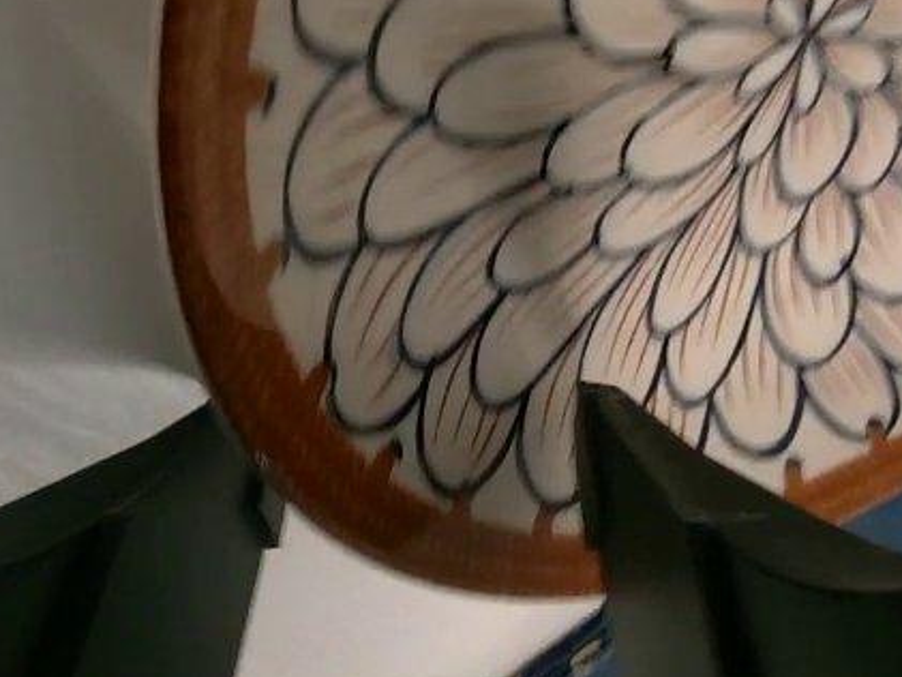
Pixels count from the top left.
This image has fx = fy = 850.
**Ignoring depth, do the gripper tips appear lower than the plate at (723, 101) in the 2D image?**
Yes

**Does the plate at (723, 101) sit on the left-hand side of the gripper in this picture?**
No

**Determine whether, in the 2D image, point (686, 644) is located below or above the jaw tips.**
Below

